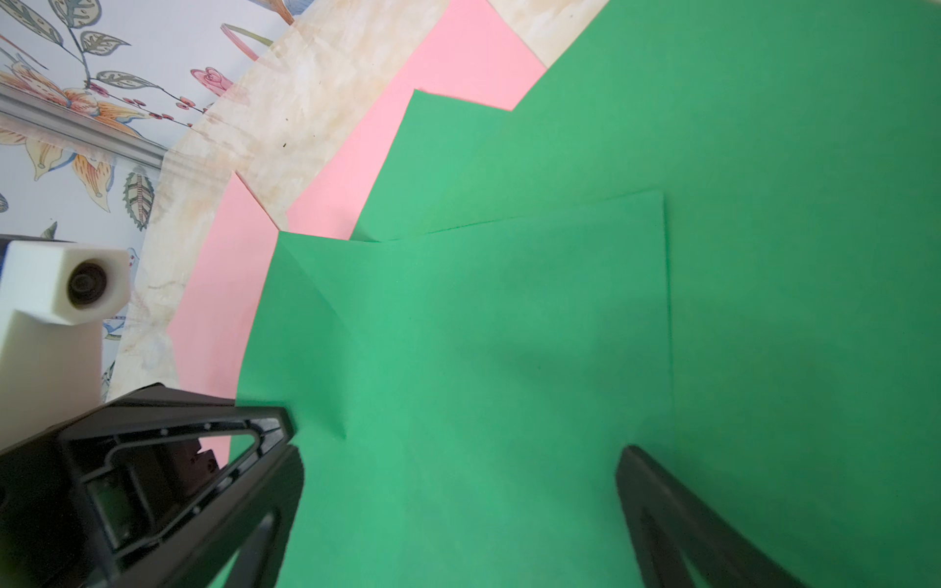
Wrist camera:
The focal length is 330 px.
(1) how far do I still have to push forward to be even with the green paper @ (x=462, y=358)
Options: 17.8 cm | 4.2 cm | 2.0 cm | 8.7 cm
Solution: 4.2 cm
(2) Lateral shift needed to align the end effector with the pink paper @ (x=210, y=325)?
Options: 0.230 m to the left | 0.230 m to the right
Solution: 0.230 m to the left
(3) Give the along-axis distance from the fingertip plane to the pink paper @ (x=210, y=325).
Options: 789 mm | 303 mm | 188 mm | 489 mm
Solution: 188 mm
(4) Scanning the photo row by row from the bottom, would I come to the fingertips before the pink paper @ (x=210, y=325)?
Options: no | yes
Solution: yes
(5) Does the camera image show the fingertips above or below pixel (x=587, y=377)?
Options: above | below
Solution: below
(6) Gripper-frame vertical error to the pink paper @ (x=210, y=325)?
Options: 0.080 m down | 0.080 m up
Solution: 0.080 m down
